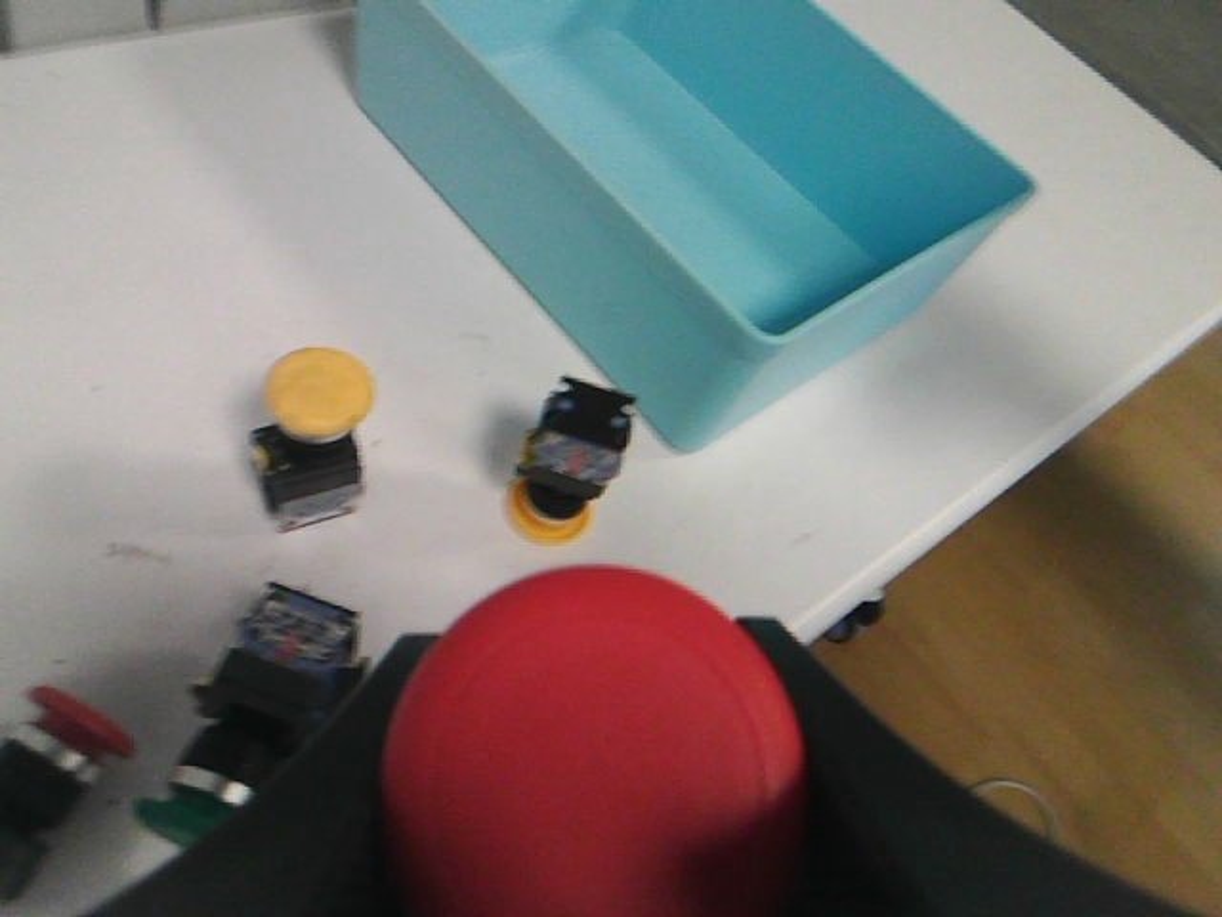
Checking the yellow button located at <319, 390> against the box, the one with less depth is the yellow button.
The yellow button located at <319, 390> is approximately 3.6 cm in width.
